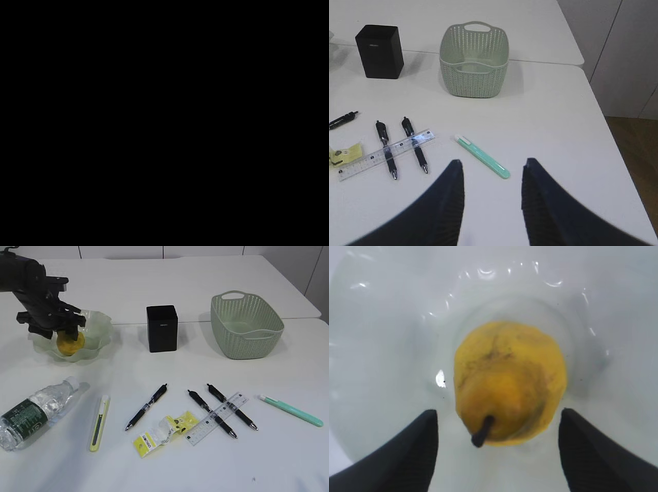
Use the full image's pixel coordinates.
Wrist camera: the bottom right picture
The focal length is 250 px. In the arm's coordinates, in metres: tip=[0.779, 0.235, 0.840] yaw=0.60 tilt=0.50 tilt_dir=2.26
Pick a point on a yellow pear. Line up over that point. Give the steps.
Yellow pear: pixel (510, 381)
Going straight down, the gripper lands at: (498, 427)
Error right in the image ≈ 0.005 m
Error up in the image ≈ 0.021 m
Image right, in the arm's axes = (cos(yaw), sin(yaw)) = (cos(0.60), sin(0.60)) = (0.825, 0.565)
Image up, in the arm's axes = (-sin(yaw), cos(yaw)) = (-0.565, 0.825)
Move = error right * image right + error up * image up = 0.005 * (0.825, 0.565) + 0.021 * (-0.565, 0.825) = (-0.008, 0.020) m
Goal = tip + move = (0.779, 0.235) + (-0.008, 0.020) = (0.771, 0.255) m
Length of the move = sqrt((-0.008)^2 + 0.020^2) = 0.022 m
Lined up to begin with (within 0.02 m)? 0.022 >= 0.02, so no
